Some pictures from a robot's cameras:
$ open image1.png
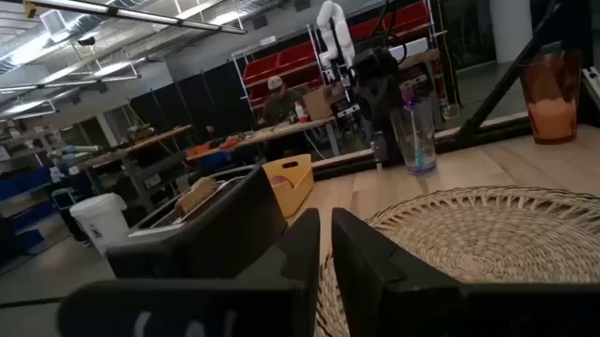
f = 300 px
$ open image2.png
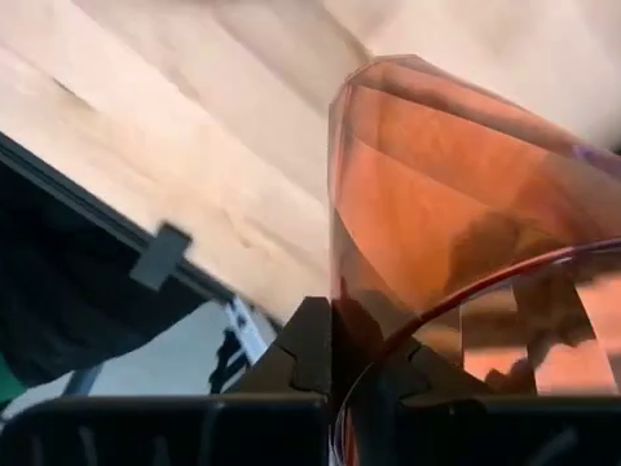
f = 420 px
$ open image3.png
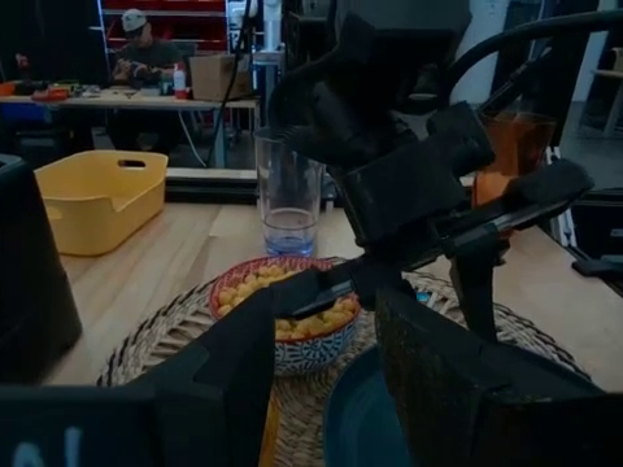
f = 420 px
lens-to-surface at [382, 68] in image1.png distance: 56 cm
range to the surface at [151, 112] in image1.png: 474 cm
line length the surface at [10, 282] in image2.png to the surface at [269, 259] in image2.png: 41 cm
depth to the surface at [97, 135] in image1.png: 489 cm
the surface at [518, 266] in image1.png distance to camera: 32 cm
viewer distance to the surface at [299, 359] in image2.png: 7 cm
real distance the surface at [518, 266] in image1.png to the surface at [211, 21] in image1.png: 533 cm
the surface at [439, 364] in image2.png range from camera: 7 cm
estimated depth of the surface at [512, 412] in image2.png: 3 cm
